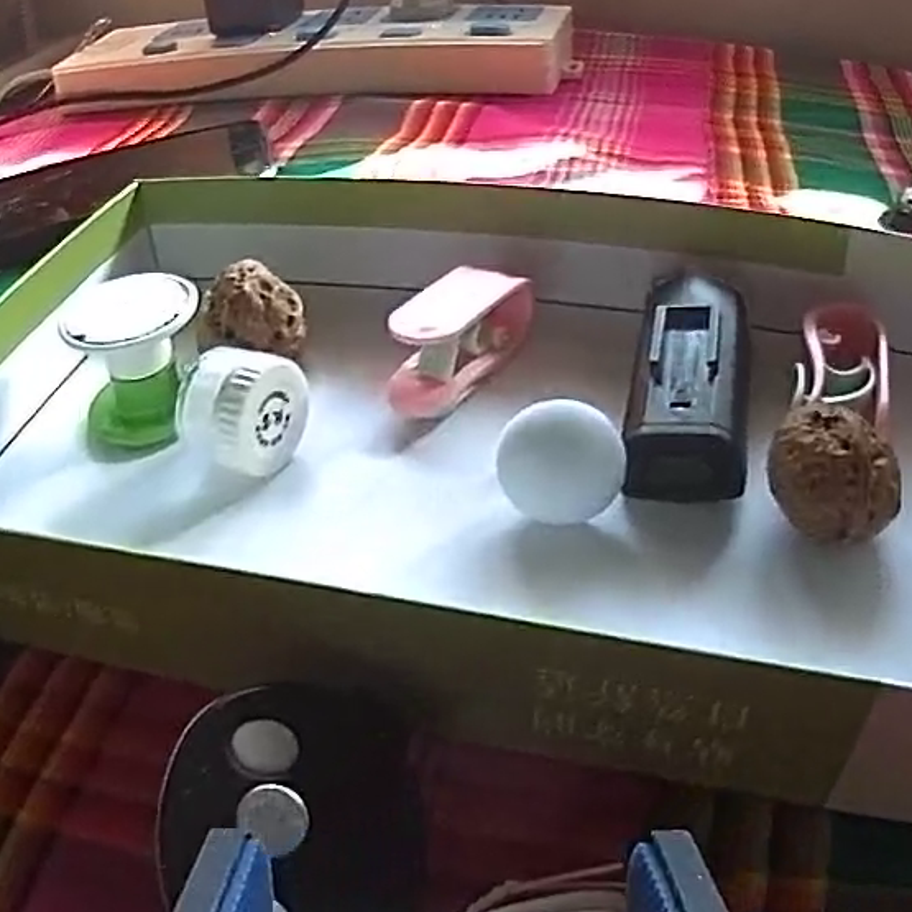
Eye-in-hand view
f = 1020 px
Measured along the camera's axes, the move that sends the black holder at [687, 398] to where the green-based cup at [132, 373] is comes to 12.4 cm to the left, 1.2 cm up and 2.4 cm forward.
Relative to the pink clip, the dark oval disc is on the left in the image.
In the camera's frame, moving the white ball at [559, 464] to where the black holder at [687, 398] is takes 2.8 cm to the right, 1.5 cm up and 0.6 cm forward.
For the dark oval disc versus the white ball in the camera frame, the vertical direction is down.
